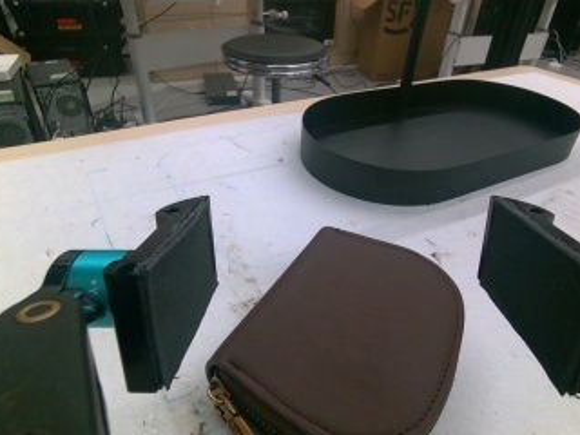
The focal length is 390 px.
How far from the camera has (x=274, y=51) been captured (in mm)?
1108

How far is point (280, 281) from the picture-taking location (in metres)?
0.183

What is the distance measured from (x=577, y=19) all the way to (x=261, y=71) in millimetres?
3547

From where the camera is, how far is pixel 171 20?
1.797 meters

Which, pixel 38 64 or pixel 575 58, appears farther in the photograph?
pixel 575 58

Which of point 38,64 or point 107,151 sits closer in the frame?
point 107,151

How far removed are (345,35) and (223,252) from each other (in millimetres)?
2922

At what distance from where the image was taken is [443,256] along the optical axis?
0.243m

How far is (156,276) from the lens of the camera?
76mm

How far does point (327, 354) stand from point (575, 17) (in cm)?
427.2

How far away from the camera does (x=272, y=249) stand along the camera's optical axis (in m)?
0.247

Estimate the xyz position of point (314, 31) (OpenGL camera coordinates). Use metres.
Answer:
(0.180, 1.339, -2.821)

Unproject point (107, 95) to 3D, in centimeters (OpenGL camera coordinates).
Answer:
(-94.1, 63.5, -209.3)

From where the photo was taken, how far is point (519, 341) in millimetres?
192

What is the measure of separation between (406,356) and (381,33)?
265.0 centimetres

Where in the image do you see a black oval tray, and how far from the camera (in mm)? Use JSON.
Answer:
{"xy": [444, 135], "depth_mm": 392}

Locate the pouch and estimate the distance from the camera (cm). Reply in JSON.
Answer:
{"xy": [347, 339], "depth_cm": 15.7}

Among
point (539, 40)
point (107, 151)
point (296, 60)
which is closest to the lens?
point (107, 151)

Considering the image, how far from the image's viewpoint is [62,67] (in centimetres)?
150.2
